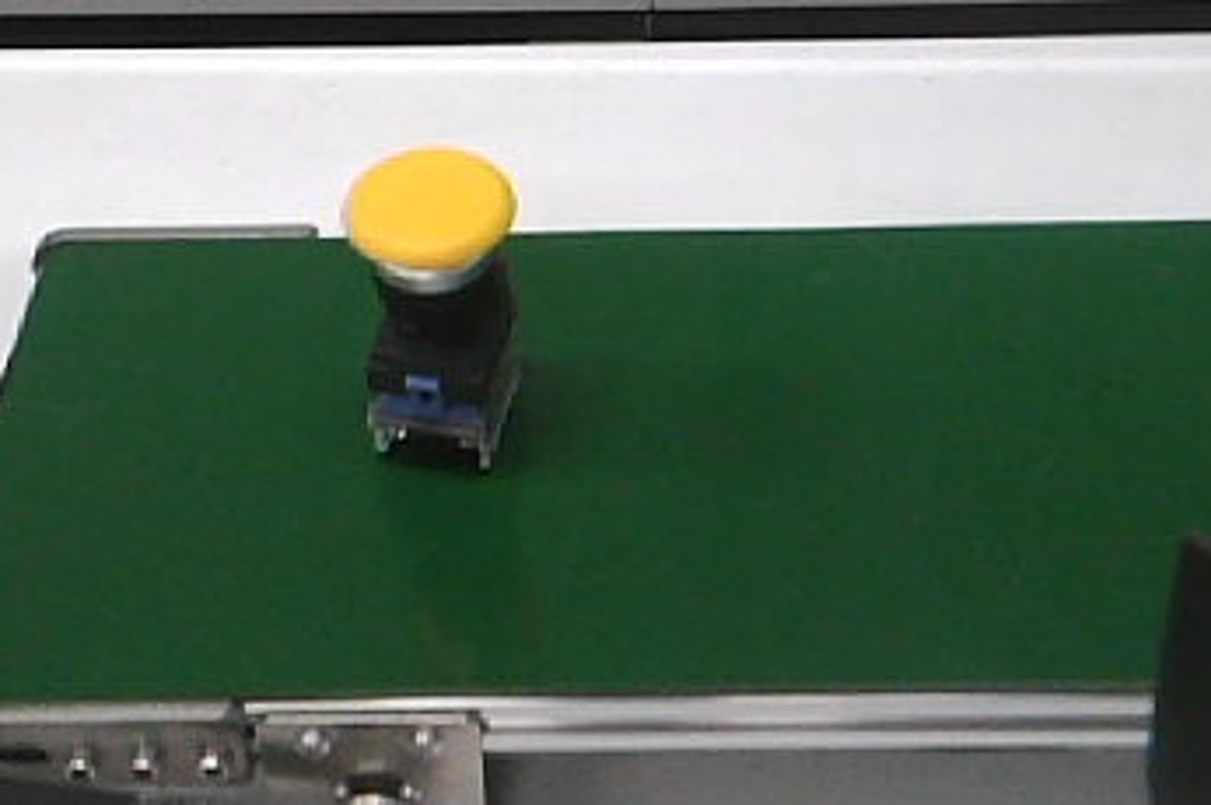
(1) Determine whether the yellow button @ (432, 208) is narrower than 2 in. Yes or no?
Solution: yes
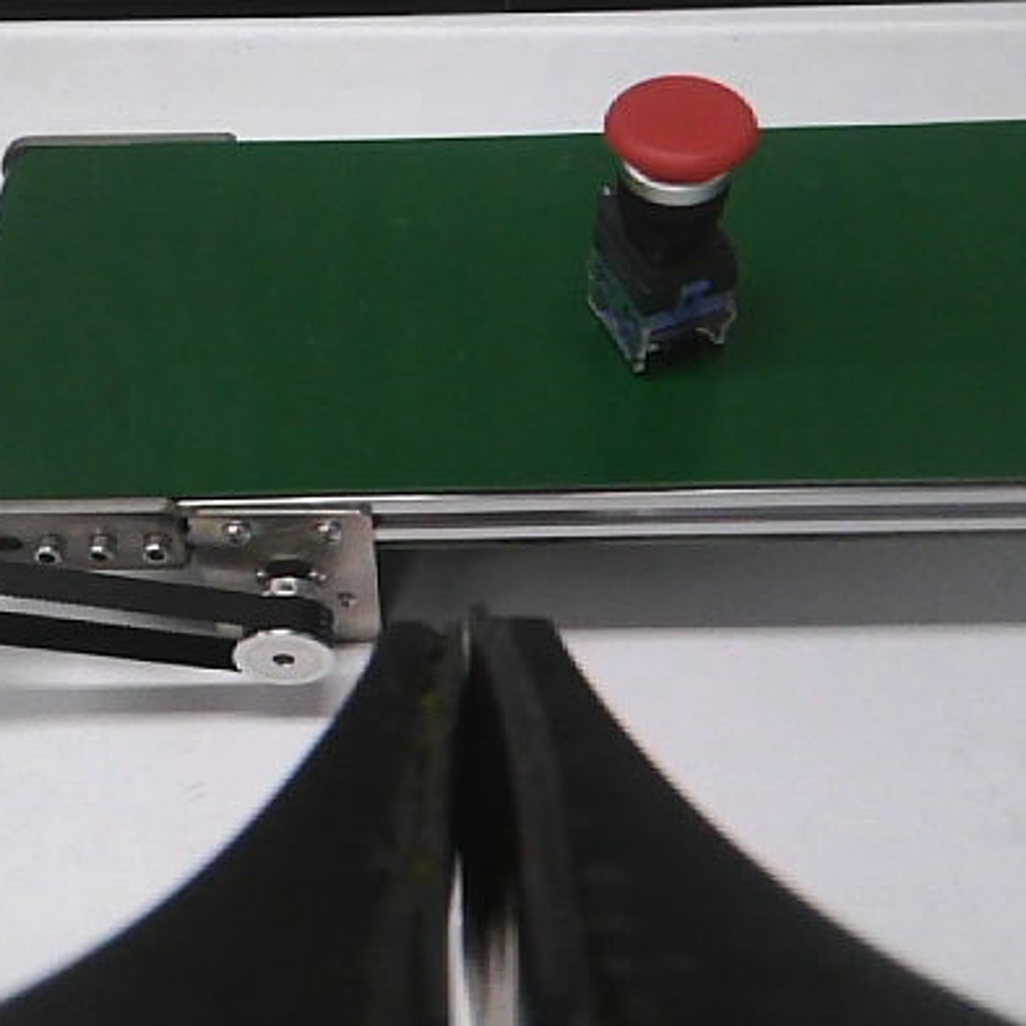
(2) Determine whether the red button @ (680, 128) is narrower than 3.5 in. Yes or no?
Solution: yes
